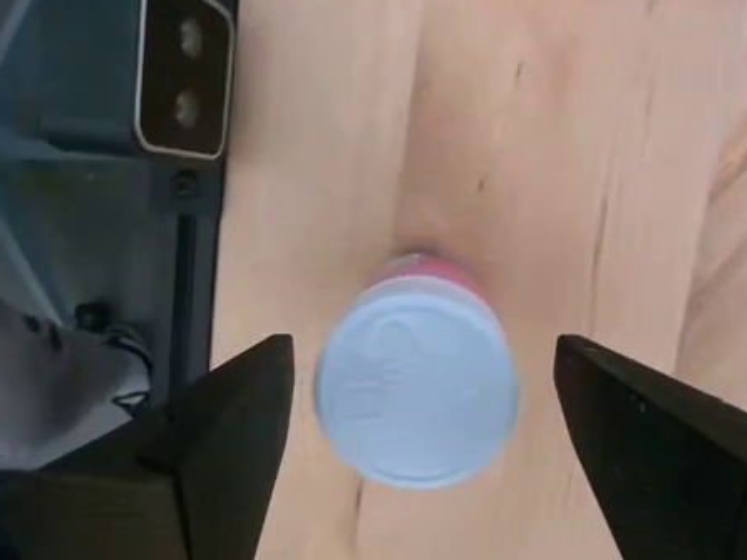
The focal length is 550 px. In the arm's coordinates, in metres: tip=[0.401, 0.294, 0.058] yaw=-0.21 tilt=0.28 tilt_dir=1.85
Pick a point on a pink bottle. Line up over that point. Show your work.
Pink bottle: at (417, 384)
Spot straight below the gripper: (432, 356)
Offset right in the image ≈ -0.002 m
Offset up in the image ≈ 0.001 m
Image right, in the arm's axes = (cos(yaw), sin(yaw)) = (cos(-0.21), sin(-0.21)) = (0.978, -0.208)
Image up, in the arm's axes = (-sin(yaw), cos(yaw)) = (0.208, 0.978)
Move = offset right × image right + offset up × image up = -0.002 × (0.978, -0.208) + 0.001 × (0.208, 0.978) = (-0.002, 0.001) m
Target = tip + move = (0.401, 0.294) + (-0.002, 0.001) = (0.399, 0.295) m
Distance to move = √((-0.002)² + 0.001²) = 0.002 m
Lined up before moving (within 0.02 m)? 0.002 < 0.02, so yes
